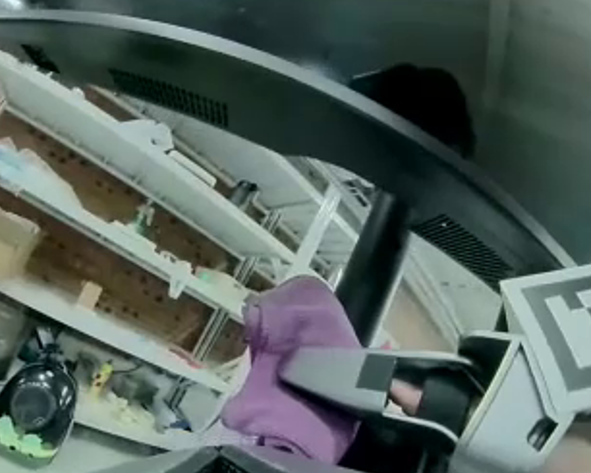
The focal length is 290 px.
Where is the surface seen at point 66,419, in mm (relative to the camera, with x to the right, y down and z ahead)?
(-829, 665, 712)

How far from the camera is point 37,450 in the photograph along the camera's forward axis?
57.5cm

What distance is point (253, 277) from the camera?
2297 mm

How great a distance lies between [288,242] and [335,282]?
62.1 centimetres

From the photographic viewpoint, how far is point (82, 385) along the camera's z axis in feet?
3.632

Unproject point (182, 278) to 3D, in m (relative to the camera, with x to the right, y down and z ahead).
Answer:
(-0.521, 0.188, 1.282)

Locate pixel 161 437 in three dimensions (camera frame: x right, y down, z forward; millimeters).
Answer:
(-665, 1052, 1174)

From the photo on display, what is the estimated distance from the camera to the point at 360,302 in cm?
25.3

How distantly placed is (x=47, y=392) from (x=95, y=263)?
102.7cm

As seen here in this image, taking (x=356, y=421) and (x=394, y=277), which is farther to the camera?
(x=394, y=277)

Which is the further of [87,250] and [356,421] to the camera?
[87,250]

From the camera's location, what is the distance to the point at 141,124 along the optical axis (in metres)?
1.296

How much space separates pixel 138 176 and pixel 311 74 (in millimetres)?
1712

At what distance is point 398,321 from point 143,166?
3.502 m

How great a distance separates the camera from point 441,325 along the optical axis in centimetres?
440.8

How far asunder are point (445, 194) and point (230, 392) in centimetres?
151.3

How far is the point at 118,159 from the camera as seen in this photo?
4.743ft

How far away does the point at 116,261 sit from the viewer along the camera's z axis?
1640 millimetres

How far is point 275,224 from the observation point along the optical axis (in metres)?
2.393

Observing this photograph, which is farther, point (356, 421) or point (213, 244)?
point (213, 244)

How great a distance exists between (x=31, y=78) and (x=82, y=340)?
1.513 metres

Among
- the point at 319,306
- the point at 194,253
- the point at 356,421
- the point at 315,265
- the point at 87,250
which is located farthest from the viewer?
the point at 315,265

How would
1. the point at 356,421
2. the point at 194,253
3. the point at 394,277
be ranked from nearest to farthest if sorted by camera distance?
the point at 356,421 → the point at 394,277 → the point at 194,253
